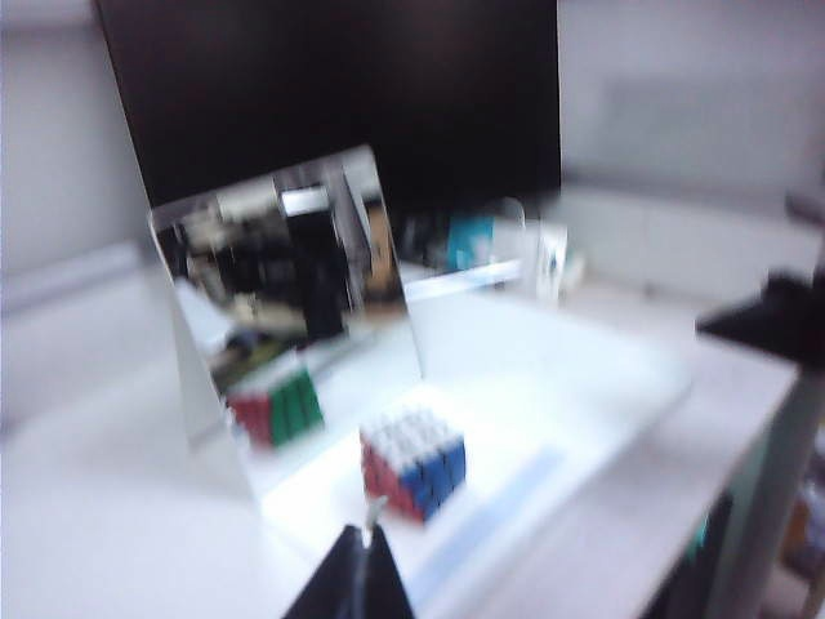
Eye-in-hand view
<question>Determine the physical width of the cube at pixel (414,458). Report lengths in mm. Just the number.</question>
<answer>77</answer>
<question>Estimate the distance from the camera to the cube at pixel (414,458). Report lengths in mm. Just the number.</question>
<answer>405</answer>
